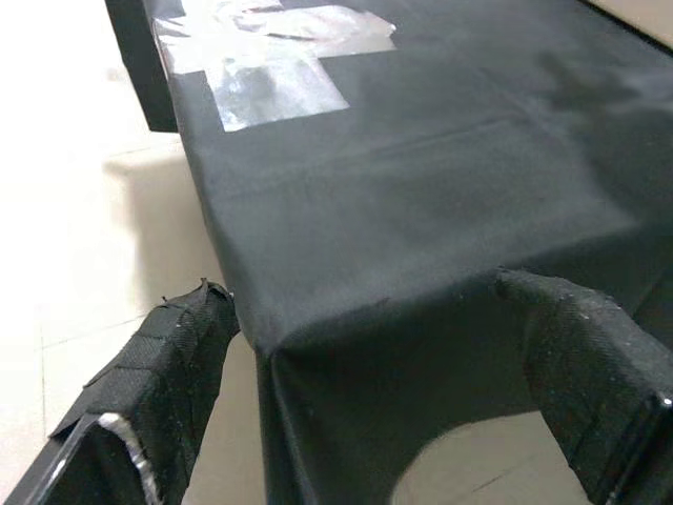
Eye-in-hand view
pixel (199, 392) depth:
8 cm
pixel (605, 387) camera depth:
7 cm
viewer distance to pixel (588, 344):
7 cm
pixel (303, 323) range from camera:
23 cm
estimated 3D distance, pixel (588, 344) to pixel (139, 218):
101 cm
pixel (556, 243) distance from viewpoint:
29 cm
